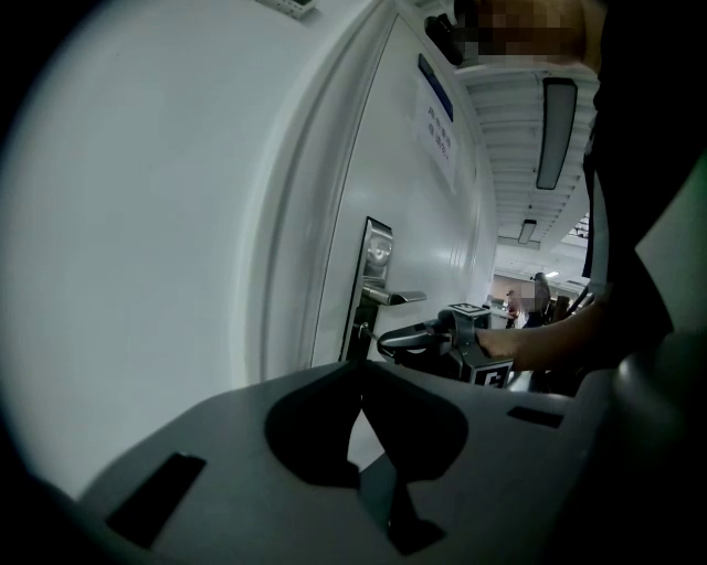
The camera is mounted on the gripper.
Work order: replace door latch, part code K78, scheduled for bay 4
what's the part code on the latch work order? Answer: K78
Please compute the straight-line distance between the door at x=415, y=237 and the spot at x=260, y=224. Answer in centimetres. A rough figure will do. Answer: 36 centimetres
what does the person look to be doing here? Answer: They seem to be using a hand-worn device to work on the lock below the door handle.
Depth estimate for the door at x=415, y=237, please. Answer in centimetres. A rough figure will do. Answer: 40 centimetres
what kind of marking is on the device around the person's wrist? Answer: black and white square markers
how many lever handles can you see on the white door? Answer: One
